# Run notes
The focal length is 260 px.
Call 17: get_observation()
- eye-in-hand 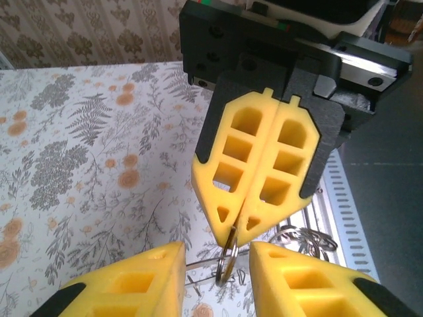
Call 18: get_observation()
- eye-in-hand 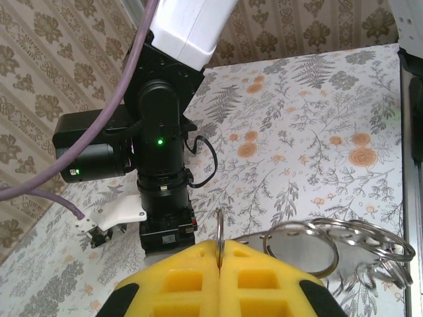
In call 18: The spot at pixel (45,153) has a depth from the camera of sixty-five centimetres.
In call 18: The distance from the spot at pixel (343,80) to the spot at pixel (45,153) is seventy-three centimetres.
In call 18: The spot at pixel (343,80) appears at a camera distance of fifty-five centimetres.
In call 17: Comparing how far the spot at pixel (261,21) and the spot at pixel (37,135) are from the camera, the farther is the spot at pixel (37,135).
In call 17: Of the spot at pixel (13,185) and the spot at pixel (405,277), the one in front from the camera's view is the spot at pixel (405,277).
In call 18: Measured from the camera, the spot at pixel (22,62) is fifty-nine centimetres away.
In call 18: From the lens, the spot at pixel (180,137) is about twenty-seven centimetres away.
